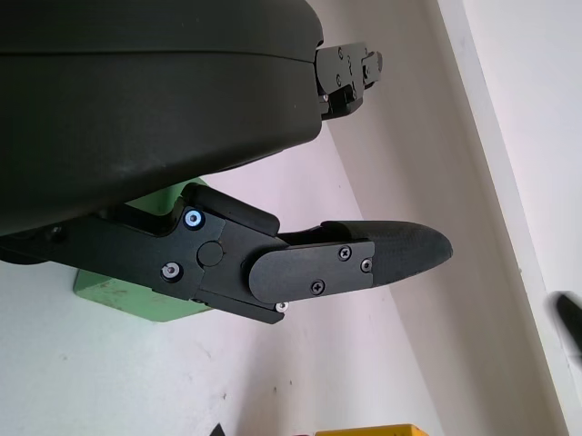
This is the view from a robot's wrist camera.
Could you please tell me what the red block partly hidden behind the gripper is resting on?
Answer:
The block partly hidden behind the gripper is actually green, and it appears to be resting on a pale, whitish surface.
Compute the depth of the green block at (136, 299) in camera coordinates. [cm]
Answer:
13.3 cm.
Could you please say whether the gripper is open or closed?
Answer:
The gripper is open, with a clear gap between its two black fingers.
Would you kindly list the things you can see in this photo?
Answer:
I can see a black gripper with screws, a green block, part of a yellow object at the bottom edge, a dark blurry object at the right edge, and a pale surface.
camera distance: the spot at (136, 318) less than the spot at (112, 287)? Reply YES or NO.
Answer:
NO
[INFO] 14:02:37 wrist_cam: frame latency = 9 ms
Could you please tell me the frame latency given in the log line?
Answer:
9 ms
